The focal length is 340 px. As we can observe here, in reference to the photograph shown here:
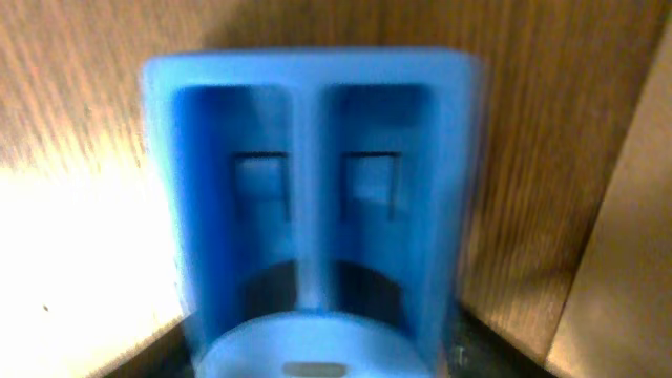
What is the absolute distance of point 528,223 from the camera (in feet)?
0.282

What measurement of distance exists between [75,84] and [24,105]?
0.55 inches

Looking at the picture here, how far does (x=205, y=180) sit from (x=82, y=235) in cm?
5.5

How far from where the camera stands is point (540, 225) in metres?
0.086

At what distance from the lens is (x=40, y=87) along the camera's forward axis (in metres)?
0.075

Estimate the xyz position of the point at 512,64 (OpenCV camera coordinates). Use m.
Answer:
(0.038, -0.026, 0.071)

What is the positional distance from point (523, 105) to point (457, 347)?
58 mm

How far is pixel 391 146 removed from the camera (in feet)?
0.217

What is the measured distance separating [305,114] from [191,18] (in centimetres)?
3.8

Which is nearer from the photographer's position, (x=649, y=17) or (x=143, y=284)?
(x=649, y=17)

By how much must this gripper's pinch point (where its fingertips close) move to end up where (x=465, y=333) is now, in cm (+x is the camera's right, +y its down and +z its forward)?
(3.1, -0.2, -1.7)

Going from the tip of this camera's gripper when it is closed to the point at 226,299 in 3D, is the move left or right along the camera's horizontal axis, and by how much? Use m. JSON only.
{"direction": "left", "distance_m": 0.021}

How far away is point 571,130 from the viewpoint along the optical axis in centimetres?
7.6

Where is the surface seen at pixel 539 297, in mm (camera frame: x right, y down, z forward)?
(58, 31, 96)

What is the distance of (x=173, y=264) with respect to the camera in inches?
3.67

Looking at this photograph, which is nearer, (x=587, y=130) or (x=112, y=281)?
(x=587, y=130)

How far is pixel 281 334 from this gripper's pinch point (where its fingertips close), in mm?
39

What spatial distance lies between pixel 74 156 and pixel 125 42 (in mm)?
32

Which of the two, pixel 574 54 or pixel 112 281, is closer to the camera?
pixel 574 54

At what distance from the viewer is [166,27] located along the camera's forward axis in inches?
2.72

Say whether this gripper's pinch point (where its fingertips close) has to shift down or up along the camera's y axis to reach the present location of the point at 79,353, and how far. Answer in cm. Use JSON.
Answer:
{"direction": "down", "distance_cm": 1.9}

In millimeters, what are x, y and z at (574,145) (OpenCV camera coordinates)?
(55, -10, 77)

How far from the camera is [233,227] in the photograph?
0.228 ft

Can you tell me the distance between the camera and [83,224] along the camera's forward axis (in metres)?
0.089
